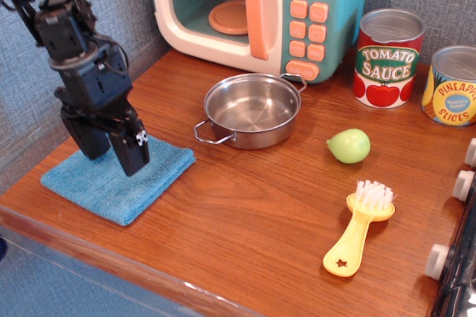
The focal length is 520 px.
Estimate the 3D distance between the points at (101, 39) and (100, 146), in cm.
11.1
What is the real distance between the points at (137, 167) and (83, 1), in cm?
14.7
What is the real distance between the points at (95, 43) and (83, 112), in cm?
5.9
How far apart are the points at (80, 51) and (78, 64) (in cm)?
1.1
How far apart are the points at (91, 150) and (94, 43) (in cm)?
10.9
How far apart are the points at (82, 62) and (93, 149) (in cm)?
11.3
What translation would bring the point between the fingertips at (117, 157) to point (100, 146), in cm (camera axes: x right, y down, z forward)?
-2.1, -1.2, 1.3
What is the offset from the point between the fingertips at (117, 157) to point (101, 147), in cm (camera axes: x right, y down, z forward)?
-2.0, -1.0, 1.5
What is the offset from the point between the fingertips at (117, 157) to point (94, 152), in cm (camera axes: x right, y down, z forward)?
-2.5, -0.6, 0.9
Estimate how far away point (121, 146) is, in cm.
44.1
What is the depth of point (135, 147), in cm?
46.5
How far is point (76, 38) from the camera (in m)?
0.401
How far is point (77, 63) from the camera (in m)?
0.407
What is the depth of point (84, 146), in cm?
49.1
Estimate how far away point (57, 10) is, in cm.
40.2
